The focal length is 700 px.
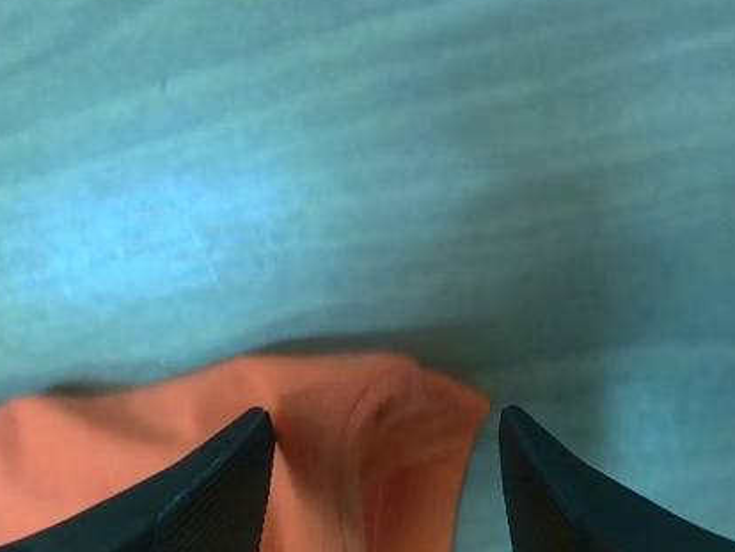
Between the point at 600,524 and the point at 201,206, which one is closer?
the point at 600,524

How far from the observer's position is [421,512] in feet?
0.545

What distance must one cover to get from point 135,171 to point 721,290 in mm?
134

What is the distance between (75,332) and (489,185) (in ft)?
0.358

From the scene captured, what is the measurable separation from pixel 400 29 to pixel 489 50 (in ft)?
0.063

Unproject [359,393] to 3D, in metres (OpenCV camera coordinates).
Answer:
(-0.002, 0.026, 0.155)

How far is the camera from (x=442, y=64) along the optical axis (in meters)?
0.150

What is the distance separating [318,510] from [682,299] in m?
0.094

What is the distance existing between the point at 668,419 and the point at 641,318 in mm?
25

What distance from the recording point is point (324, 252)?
0.534 feet

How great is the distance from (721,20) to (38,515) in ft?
0.631

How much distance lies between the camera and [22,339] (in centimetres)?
18.4

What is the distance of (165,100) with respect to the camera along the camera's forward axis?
165 mm

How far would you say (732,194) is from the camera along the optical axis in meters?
0.143

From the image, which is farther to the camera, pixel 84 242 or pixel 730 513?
pixel 84 242

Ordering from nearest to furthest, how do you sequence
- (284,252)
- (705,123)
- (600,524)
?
(600,524)
(705,123)
(284,252)

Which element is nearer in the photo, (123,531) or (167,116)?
(123,531)

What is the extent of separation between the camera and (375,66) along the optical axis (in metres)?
0.153

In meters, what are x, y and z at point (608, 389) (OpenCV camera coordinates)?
(0.054, 0.026, 0.154)

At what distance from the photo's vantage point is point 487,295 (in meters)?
0.156

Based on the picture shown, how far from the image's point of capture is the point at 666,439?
0.504 ft

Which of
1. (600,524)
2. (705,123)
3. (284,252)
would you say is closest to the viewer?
(600,524)

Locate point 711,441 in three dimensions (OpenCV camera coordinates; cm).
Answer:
(7.8, 3.7, 15.2)
